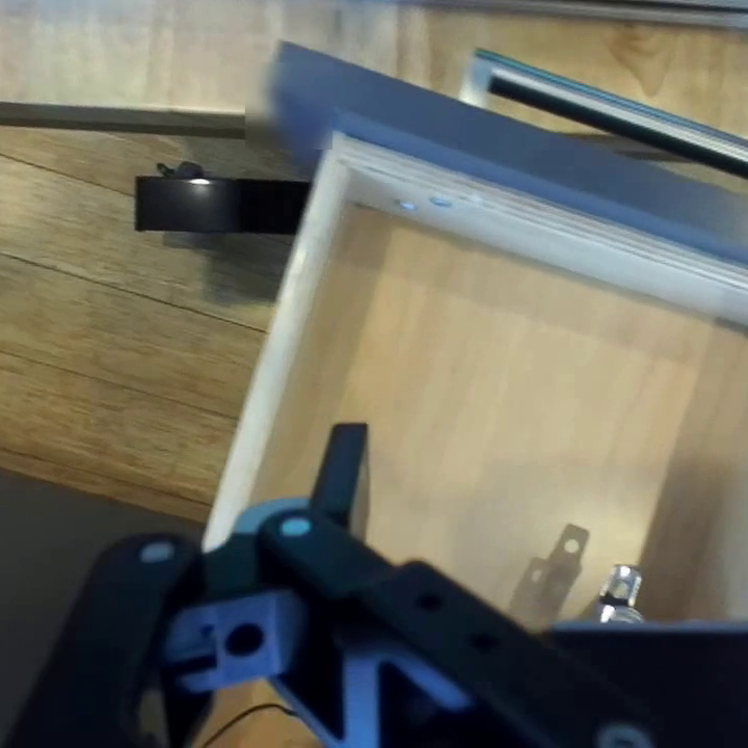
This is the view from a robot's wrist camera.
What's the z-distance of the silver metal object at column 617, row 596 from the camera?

39.0 cm.

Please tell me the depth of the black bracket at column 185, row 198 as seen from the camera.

106.9 cm.

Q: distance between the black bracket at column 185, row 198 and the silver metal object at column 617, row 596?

88.5 cm.

